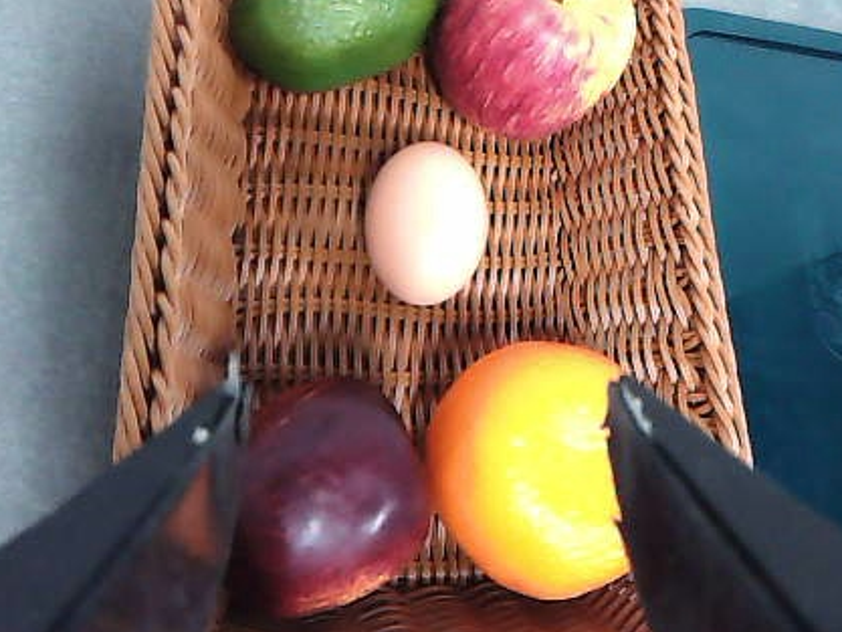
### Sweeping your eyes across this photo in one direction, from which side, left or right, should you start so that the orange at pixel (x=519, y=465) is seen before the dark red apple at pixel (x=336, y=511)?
right

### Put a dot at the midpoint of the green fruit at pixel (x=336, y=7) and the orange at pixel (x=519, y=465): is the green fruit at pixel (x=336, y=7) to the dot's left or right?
left

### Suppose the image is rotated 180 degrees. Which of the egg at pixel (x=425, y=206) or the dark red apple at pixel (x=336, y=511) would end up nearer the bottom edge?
the egg

